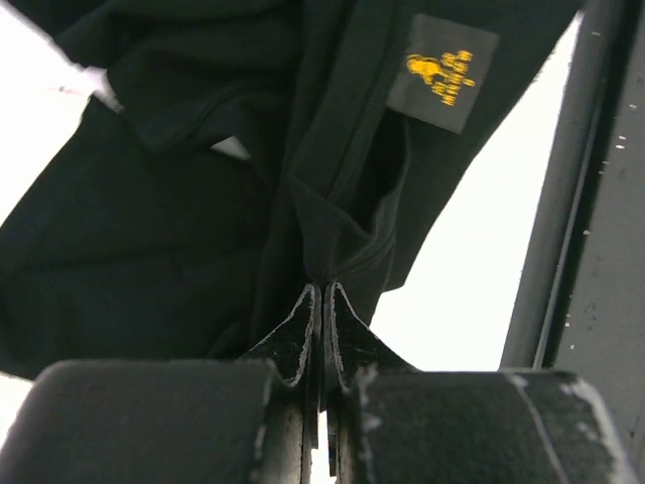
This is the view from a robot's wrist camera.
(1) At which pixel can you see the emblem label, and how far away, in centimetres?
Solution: <440, 74>, 19.4 centimeters
